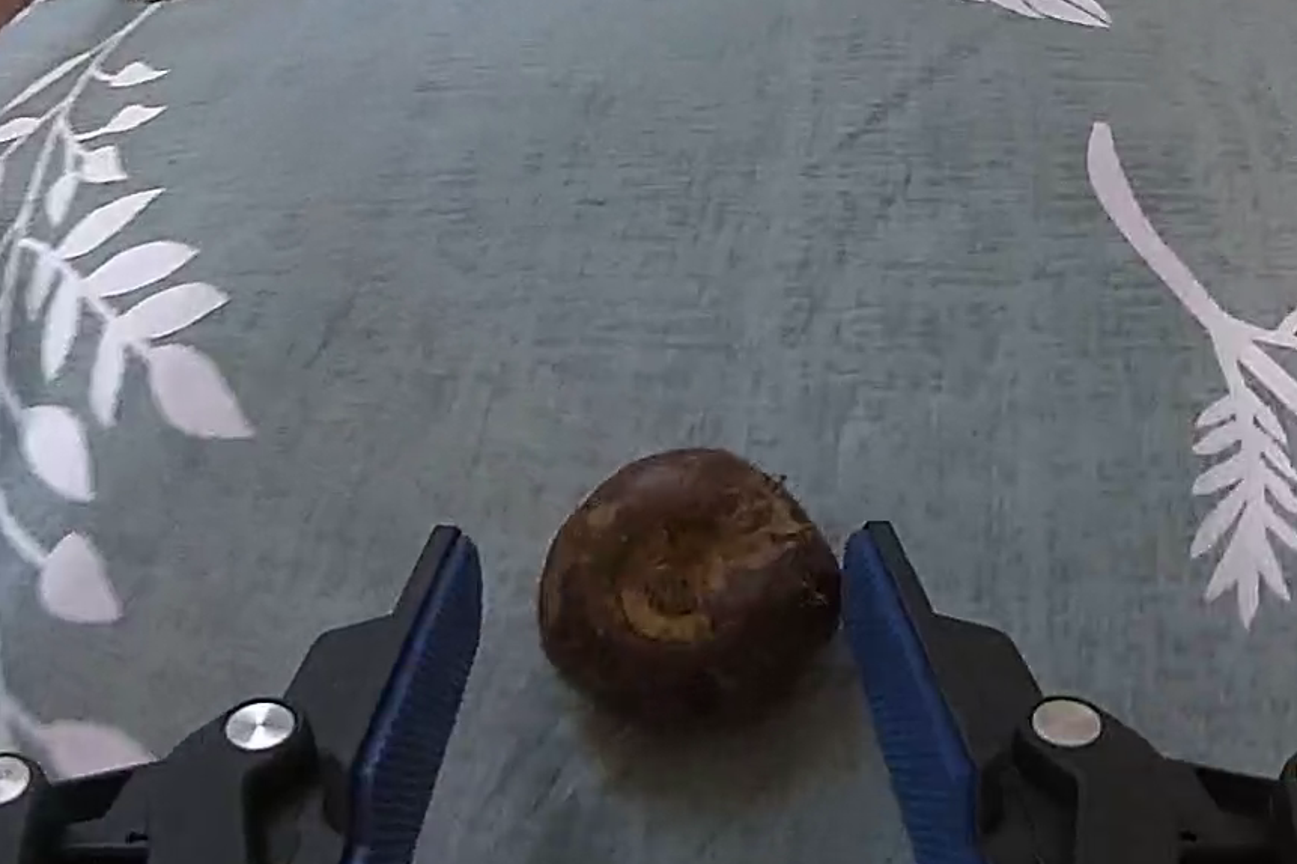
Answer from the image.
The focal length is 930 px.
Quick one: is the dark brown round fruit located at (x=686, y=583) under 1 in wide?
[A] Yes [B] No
B
